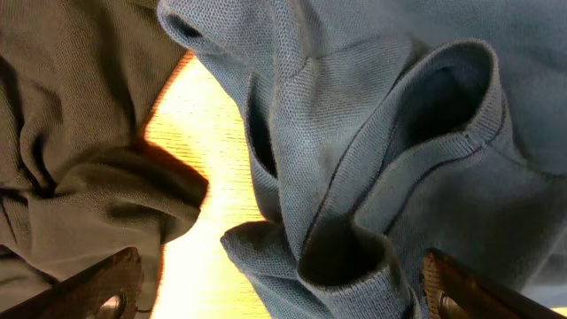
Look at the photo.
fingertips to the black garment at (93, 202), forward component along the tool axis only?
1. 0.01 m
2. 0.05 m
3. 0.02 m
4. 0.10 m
2
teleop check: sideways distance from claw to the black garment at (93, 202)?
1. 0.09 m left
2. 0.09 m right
1
